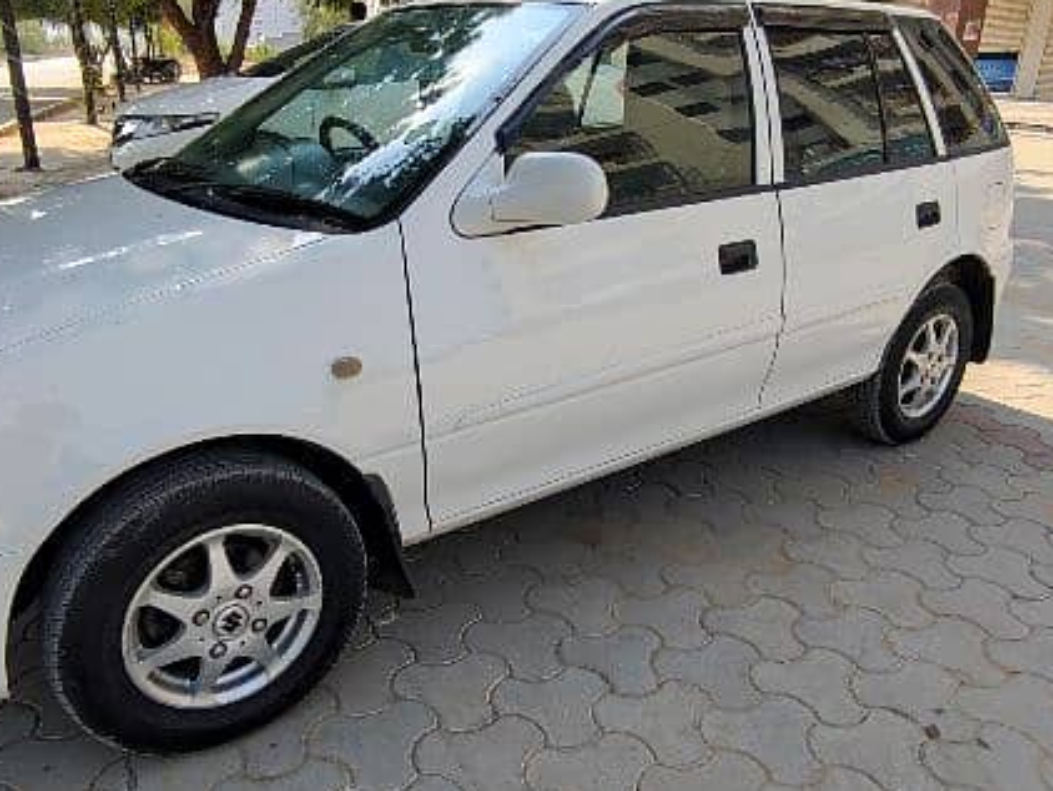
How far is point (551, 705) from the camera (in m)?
2.377
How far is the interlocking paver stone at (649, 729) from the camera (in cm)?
233.0
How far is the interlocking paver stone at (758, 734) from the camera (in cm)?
228.6
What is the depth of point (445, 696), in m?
2.412
